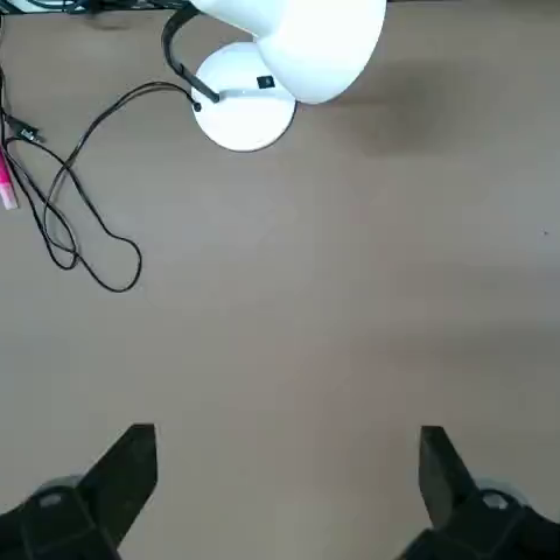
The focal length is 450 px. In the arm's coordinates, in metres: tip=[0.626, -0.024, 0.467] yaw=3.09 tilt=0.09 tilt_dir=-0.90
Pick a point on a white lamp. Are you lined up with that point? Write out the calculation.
White lamp: at (310, 47)
Where the gripper would land: (334, 302)
Offset right in the image ≈ -0.006 m
Offset up in the image ≈ 0.207 m
Image right, in the arm's axes = (cos(yaw), sin(yaw)) = (cos(3.09), sin(3.09)) = (-0.999, 0.052)
Image up, in the arm's axes = (-sin(yaw), cos(yaw)) = (-0.052, -0.999)
Move = offset right × image right + offset up × image up = -0.006 × (-0.999, 0.052) + 0.207 × (-0.052, -0.999) = (-0.005, -0.207) m
New position = tip + move = (0.626, -0.024) + (-0.005, -0.207) = (0.621, -0.231) m
Length of the move = √((-0.005)² + (-0.207)²) = 0.207 m
Lined up (within 0.02 m)? 0.207 ≥ 0.02, so no
